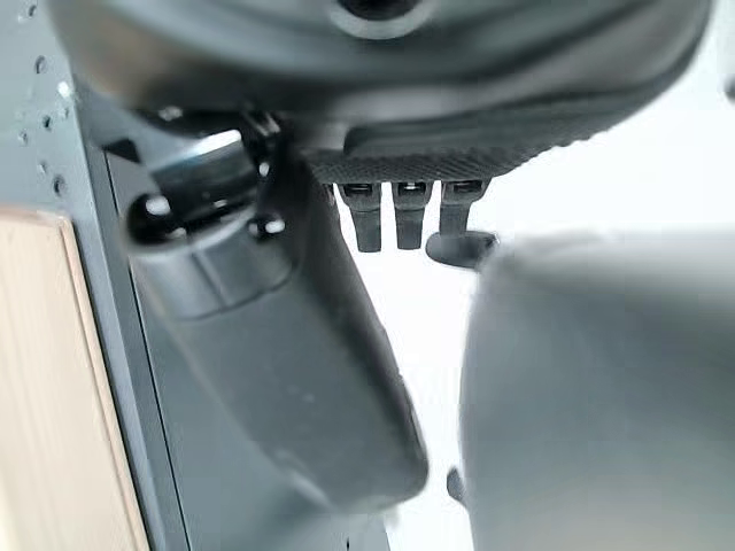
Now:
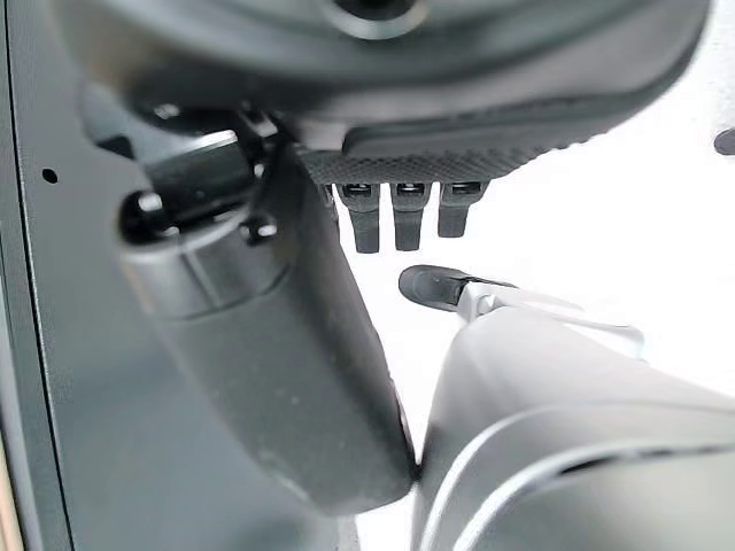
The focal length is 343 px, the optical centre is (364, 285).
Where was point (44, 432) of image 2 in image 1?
[140, 336]
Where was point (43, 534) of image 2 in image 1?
[143, 424]
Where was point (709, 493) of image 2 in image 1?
out of view
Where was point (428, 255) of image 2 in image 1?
hidden
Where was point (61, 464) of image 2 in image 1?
[155, 366]
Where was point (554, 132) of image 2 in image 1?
on the gripper
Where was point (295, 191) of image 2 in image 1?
on the gripper
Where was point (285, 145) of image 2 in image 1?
on the gripper
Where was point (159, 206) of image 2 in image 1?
on the gripper
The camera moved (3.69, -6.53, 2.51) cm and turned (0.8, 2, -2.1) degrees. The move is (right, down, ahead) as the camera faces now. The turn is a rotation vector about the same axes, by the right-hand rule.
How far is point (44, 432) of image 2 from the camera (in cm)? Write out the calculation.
Match in image 1: (140, 336)
Lens distortion: small
With the camera's turn undone = (140, 336) rotated by (-0.8, -2, 2.1) degrees = (120, 334)
Parallax in y = 334 - 432 = -98 px
Pixels from centre = 334 - 285 = 49 px
Depth = (focal length * move down - pixels from centre * move ahead) / parallax = (343 * (-6.53) - 49 * 2.51) / (-98) = (-2239.79 - 122.99) / (-98) = -2362.78 / (-98) = 24.1 cm
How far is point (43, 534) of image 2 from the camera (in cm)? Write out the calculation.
Match in image 1: (143, 424)
Lens distortion: too large to triangulate
Estimated depth ≈ 21.9 cm
